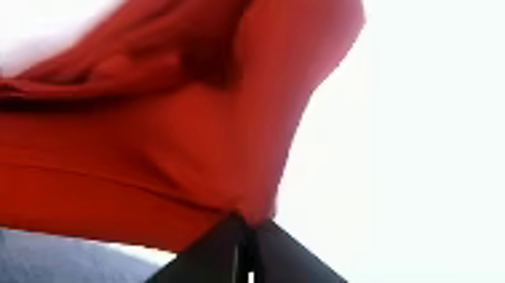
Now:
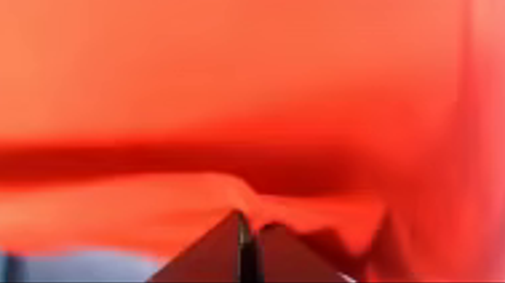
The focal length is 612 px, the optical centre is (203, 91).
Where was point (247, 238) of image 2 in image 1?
on the gripper
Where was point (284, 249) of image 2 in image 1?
on the gripper
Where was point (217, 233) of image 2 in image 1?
on the gripper
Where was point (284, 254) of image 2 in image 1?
on the gripper
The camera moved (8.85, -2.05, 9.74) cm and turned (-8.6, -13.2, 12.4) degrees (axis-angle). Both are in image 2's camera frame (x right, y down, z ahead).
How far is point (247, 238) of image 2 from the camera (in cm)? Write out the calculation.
Match in image 1: it moves with the camera, so can't triangulate
Estimated depth ≈ 14.6 cm
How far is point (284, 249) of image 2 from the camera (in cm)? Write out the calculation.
Match in image 1: it moves with the camera, so can't triangulate
Estimated depth ≈ 13.1 cm
